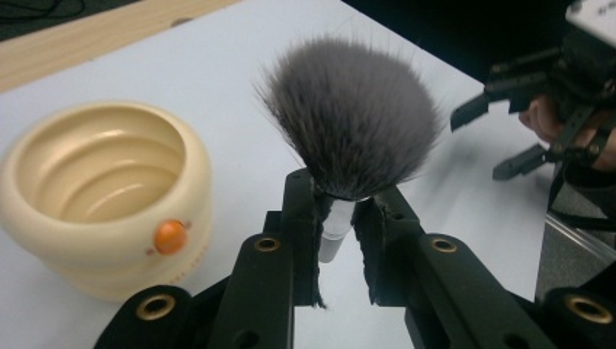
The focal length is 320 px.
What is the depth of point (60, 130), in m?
0.177
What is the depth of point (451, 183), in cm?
36.0
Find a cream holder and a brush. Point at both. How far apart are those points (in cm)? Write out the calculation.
Cream holder: pixel (105, 170), depth ≈ 22.5 cm
Brush: pixel (347, 101), depth ≈ 6.6 cm
Offset in the image plane ≈ 15.5 cm
Depth offset = 22.5 - 6.6 = 15.9 cm
Straight-line distance = √(offset in the image plane² + depth offset²) = √(15.5² + 15.9²) = 22.2 cm
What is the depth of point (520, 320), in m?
0.050
